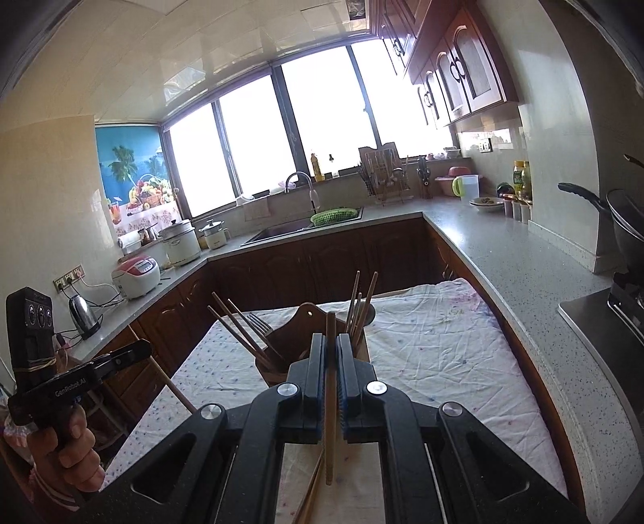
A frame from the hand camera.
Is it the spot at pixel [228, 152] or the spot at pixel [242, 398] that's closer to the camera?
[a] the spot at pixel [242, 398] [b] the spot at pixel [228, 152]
[a] the spot at pixel [242, 398]

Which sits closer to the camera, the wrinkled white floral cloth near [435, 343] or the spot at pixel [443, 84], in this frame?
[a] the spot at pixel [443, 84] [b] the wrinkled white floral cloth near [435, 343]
[b] the wrinkled white floral cloth near [435, 343]

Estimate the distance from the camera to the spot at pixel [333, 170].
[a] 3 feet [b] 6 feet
[b] 6 feet

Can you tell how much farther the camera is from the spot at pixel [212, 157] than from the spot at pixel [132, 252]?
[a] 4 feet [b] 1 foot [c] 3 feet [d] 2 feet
[d] 2 feet

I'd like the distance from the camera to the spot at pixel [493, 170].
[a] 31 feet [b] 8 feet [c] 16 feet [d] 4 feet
[d] 4 feet

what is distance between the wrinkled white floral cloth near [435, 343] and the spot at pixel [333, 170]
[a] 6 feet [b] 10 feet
[a] 6 feet

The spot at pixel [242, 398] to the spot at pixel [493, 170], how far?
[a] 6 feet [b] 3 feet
[a] 6 feet

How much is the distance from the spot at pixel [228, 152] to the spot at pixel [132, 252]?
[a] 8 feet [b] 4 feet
[b] 4 feet

